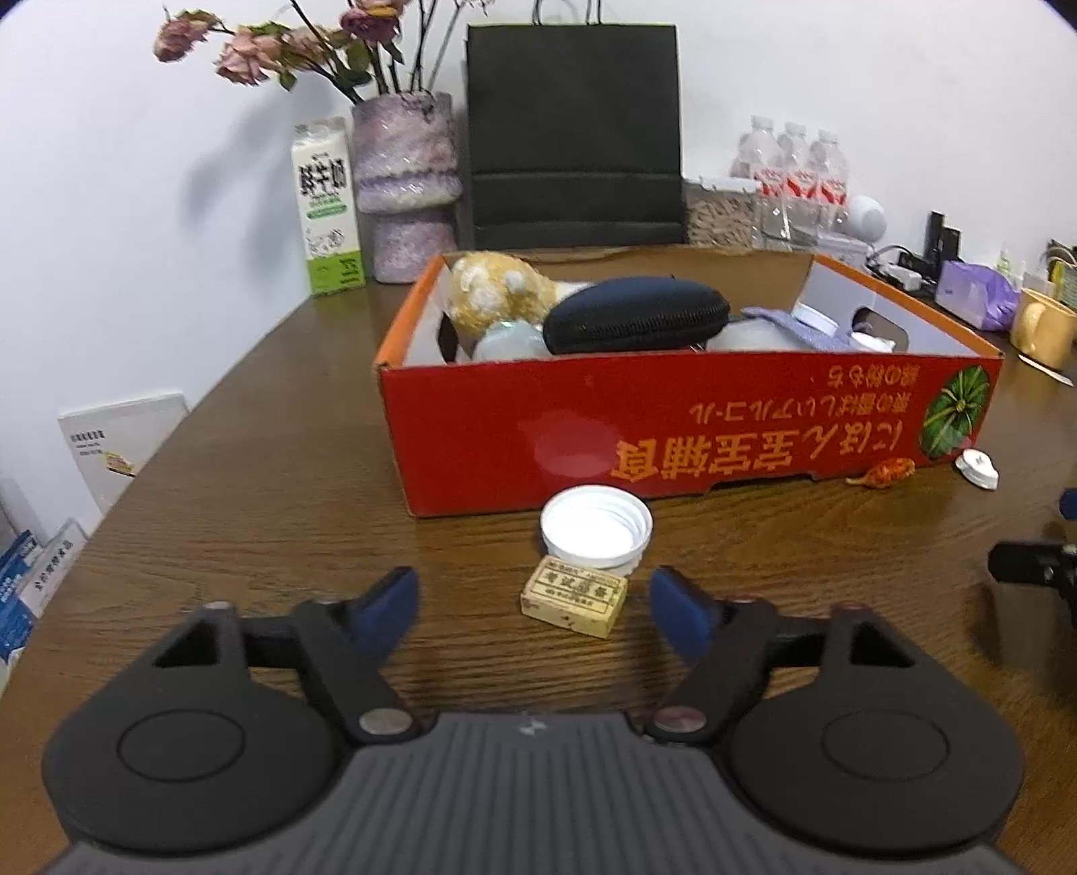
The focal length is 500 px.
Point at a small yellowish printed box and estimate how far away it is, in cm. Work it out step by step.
Position in the image: (576, 600)
Edge pixels: (525, 584), (621, 610)
Size in pixels = sqrt((621 - 525)^2 + (610 - 584)^2) = 99 px
True size ≈ 3.4 cm
Distance from the camera = focal length * true size / size in pixels = 500 * 3.4 / 99 = 17.2 cm
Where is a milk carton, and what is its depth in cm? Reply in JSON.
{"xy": [327, 209], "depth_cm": 54.5}
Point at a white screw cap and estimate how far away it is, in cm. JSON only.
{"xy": [596, 526], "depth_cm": 18.8}
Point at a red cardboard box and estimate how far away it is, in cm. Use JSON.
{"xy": [674, 431], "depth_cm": 19.6}
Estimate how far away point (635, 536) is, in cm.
18.3
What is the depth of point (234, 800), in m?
0.038
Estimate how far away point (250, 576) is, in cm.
19.0
